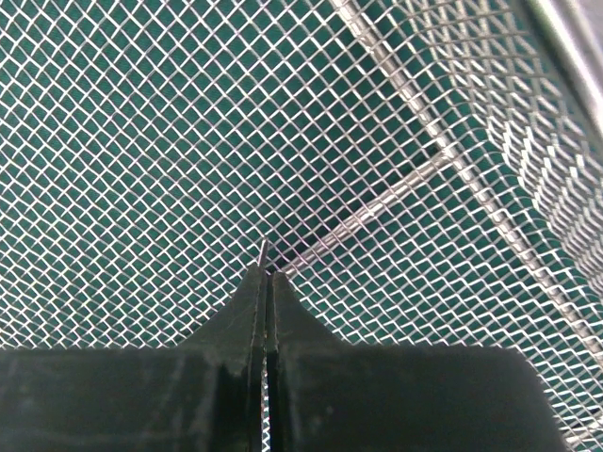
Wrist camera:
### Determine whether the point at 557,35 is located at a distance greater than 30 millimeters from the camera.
Yes.

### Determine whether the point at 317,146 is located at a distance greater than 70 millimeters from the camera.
Yes.

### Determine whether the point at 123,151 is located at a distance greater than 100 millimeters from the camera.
Yes.

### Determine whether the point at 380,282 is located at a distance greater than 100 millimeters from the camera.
Yes.

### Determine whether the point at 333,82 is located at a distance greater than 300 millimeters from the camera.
No.

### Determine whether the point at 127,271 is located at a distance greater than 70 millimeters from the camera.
Yes.

